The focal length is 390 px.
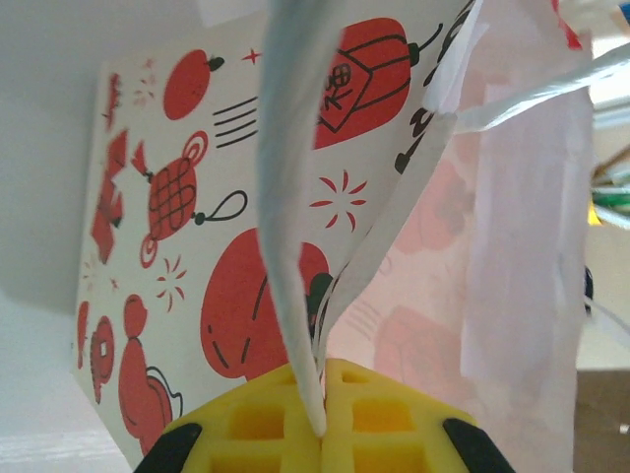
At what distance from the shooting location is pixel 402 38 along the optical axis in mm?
120

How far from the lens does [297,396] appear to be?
0.238 feet

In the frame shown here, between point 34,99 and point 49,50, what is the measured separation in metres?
0.036

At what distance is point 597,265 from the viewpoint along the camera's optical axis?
761 mm

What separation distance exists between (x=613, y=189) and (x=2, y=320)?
706 mm

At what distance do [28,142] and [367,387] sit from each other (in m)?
0.284

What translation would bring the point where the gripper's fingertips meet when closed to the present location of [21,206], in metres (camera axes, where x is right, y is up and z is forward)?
(-0.195, 0.054, 0.158)

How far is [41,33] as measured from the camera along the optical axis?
25.9cm

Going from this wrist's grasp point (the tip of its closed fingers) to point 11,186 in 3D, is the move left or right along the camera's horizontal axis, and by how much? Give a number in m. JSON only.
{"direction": "left", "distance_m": 0.199}

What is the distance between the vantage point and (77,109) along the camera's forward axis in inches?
10.66

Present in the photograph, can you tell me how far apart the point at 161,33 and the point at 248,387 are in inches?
12.50

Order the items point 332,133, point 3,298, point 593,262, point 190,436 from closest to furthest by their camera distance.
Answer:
point 190,436 → point 332,133 → point 3,298 → point 593,262

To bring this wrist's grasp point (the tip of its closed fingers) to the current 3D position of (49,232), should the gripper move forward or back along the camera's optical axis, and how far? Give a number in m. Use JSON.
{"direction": "forward", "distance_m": 0.167}

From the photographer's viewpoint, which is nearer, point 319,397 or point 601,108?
point 319,397

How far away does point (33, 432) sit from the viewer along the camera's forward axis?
10.05 inches

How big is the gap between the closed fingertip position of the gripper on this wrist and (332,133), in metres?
0.075

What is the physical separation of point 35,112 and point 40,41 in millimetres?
48

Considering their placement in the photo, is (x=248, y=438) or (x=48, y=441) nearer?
(x=248, y=438)

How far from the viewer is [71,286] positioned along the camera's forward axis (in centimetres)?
26.8

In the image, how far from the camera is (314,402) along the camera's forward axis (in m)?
0.068

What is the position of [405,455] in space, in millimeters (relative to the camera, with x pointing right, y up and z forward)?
(14, -33, 58)

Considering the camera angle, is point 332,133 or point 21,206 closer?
point 332,133

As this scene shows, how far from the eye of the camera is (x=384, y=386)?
0.076 meters

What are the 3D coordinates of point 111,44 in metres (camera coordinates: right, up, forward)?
(-0.151, 0.141, 0.284)

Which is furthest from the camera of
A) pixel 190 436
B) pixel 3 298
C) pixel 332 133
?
pixel 3 298

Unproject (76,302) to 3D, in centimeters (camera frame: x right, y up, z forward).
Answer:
(-16.8, -4.6, 26.9)
